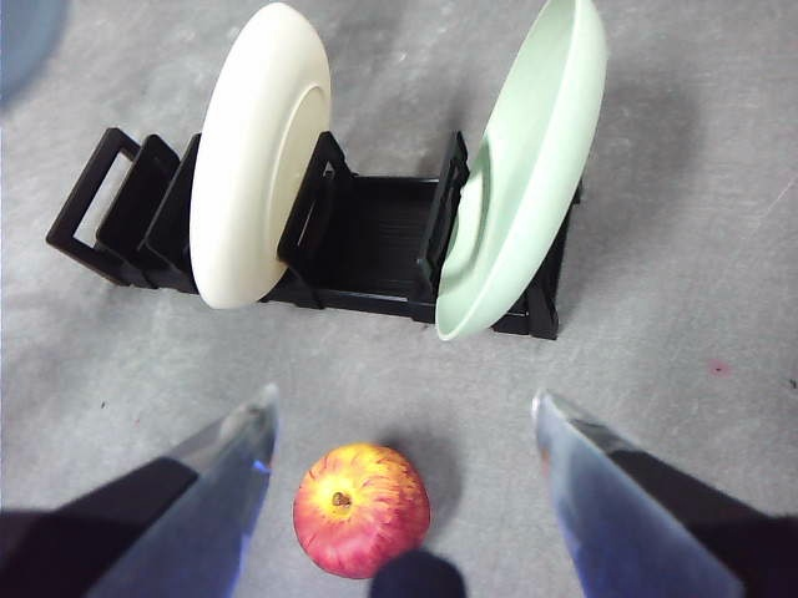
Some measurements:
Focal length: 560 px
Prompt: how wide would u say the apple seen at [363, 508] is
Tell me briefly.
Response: 2.8 in, roughly.

